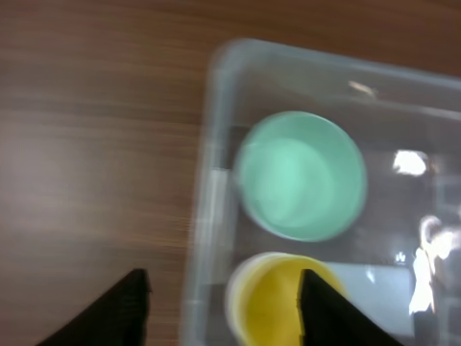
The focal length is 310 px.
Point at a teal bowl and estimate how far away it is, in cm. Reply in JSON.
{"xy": [300, 168], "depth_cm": 33.5}
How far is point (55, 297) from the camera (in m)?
0.301
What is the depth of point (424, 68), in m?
0.410
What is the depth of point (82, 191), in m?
0.323
